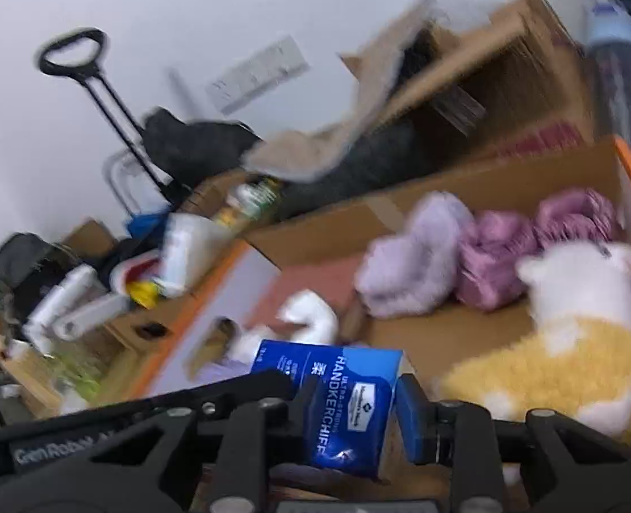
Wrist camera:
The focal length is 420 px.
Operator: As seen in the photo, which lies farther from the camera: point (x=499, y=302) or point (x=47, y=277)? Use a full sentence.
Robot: Depth comparison of point (x=499, y=302) and point (x=47, y=277): the farther is point (x=47, y=277).
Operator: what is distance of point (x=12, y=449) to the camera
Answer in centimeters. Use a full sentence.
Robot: Point (x=12, y=449) sits 8.2 cm from the camera.
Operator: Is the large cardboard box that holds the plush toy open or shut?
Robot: Open
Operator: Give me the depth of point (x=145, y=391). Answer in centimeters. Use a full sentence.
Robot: Looking through the camera, point (x=145, y=391) is about 27.7 cm away.
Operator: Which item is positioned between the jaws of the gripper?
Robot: The blue pack of handkerchiefs
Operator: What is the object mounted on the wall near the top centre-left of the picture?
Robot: It is a white panel of electrical sockets.
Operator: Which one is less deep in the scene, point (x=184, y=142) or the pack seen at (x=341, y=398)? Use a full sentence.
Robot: Measured from the camera, the closer of point (x=184, y=142) and the pack seen at (x=341, y=398) is the pack seen at (x=341, y=398).
